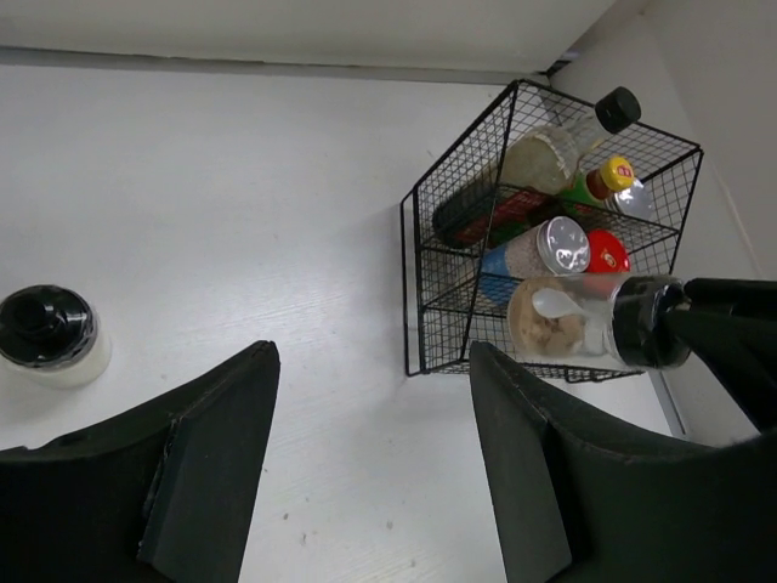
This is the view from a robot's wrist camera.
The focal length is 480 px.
What advance is still needed to bring the fingertips level with the basket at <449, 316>? Tell me briefly.
About 27 centimeters, forward only.
Approach-axis distance from fingertips to the black cap at <619, 109>, please. Tell me briefly.
26 centimeters forward.
In which direction and by how much should the end effector translate sideways to align with the black cap at <619, 109>? Tell me briefly.
Looks like 18 centimeters to the right.
Looking at the gripper, is the basket off to its left or its right? Tell me briefly.
Right, no doubt.
